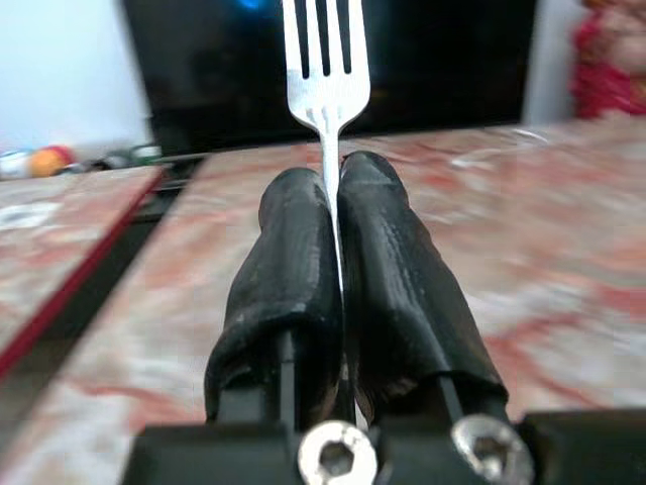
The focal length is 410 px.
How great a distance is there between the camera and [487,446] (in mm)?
55

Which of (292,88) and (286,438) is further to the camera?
(292,88)

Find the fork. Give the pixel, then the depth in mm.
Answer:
(329, 98), 110 mm

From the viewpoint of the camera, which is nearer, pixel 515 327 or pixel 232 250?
pixel 515 327

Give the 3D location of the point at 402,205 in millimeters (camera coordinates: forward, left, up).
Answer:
(81, -17, 6)

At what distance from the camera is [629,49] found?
1022 millimetres

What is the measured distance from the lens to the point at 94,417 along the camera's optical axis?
246 mm

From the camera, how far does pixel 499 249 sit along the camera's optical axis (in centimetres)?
38.7

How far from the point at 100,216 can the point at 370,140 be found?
0.497m

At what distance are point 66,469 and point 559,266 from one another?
38.7 centimetres

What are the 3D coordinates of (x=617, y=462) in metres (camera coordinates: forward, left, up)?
(0.050, -0.037, -0.028)

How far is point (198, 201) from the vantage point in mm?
564

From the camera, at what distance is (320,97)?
110 millimetres

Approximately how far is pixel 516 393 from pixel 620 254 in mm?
215

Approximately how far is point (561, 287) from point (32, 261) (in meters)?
0.548

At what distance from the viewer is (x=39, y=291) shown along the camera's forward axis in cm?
40.8

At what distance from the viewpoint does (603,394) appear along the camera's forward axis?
0.235 m

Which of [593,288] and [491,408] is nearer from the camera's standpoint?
[491,408]
